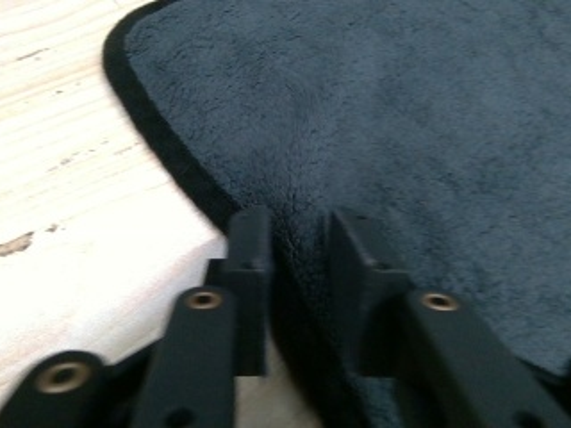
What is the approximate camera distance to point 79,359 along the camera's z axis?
60 mm

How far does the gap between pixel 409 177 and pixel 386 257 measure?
64 millimetres

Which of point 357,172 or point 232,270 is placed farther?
point 357,172

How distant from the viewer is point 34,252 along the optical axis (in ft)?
0.359

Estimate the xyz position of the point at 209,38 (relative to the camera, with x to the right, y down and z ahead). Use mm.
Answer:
(-32, -75, 161)

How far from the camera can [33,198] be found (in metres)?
0.118

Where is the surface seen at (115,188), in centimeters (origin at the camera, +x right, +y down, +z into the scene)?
(-5.5, -0.8, 12.2)

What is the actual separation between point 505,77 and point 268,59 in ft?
0.319

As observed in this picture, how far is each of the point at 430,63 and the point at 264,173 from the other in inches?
3.54

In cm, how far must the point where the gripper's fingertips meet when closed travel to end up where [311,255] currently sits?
1.6

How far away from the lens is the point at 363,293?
0.244ft

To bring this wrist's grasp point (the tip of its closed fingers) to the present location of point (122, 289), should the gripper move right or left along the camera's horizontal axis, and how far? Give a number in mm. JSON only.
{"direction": "left", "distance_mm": 50}

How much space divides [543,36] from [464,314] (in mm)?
167

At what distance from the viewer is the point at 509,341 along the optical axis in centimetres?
9.2

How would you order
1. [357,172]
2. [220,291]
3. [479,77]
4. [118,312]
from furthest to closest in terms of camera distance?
[479,77] > [357,172] > [118,312] > [220,291]

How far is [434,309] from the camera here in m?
0.068

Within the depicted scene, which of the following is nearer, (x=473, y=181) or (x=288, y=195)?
(x=288, y=195)

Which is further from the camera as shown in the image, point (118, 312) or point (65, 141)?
point (65, 141)

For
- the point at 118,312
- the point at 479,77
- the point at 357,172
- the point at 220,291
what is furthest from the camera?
the point at 479,77

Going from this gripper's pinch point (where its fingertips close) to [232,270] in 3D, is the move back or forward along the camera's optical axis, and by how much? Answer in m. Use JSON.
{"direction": "back", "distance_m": 0.039}

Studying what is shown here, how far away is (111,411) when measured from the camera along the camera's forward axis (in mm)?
59

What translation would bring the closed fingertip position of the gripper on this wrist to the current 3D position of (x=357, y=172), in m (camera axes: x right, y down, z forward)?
(0.019, -0.020, 0.011)

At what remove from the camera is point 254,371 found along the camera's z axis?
85 mm

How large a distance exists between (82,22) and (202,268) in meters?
0.127

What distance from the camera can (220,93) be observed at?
0.479 feet

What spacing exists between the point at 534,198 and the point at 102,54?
0.556 feet

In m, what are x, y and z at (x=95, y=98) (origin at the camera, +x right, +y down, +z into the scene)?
(-0.071, -0.043, 0.140)
